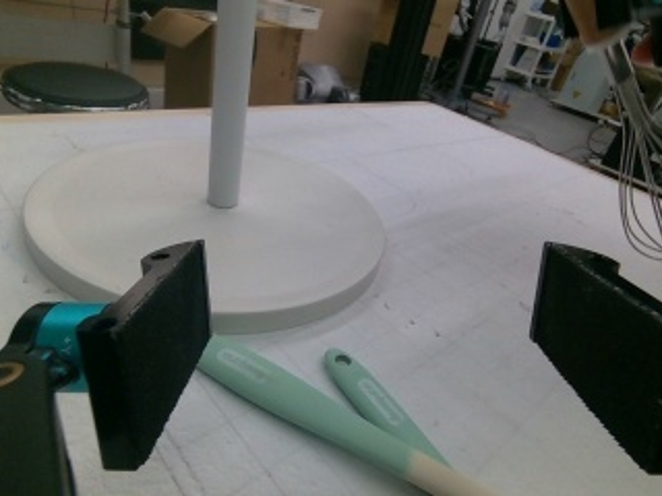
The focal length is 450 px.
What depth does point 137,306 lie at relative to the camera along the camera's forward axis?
7.1cm

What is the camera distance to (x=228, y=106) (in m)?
0.242

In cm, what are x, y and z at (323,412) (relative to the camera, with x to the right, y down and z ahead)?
(-0.3, 6.1, 16.7)

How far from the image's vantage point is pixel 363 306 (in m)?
0.241

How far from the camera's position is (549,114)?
3818 mm

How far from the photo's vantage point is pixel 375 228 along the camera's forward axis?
29.4cm

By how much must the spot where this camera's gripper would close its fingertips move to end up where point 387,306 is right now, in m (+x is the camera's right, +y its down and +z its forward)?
(0.022, 0.025, 0.132)

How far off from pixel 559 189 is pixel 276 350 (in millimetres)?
407

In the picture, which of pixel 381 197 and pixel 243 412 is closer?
pixel 243 412

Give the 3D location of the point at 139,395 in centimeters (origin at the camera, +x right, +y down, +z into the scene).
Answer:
(-2.9, 2.3, 6.9)

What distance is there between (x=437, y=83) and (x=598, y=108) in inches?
58.13

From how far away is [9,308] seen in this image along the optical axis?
0.189 m

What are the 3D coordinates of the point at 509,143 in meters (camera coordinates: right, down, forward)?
(0.241, -0.141, 0.604)

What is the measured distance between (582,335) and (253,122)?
1.358ft

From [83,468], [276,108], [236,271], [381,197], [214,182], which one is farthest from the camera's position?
[276,108]

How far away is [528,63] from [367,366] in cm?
478.3

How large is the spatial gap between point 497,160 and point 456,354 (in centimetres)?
36.3

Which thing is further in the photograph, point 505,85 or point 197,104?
point 505,85

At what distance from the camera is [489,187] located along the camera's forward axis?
44.0 cm

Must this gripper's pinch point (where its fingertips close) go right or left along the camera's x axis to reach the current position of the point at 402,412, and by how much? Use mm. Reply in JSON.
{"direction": "right", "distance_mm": 19}

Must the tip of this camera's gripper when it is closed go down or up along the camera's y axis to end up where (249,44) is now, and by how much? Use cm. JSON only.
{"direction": "up", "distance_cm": 11.1}

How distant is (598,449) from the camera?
19.2 cm

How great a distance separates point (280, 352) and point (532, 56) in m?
4.782

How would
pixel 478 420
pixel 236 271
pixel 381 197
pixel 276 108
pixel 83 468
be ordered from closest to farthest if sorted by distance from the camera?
pixel 83 468 < pixel 478 420 < pixel 236 271 < pixel 381 197 < pixel 276 108

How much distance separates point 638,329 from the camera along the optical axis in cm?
7.1

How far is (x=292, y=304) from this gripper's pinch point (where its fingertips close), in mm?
104

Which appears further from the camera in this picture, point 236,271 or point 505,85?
point 505,85
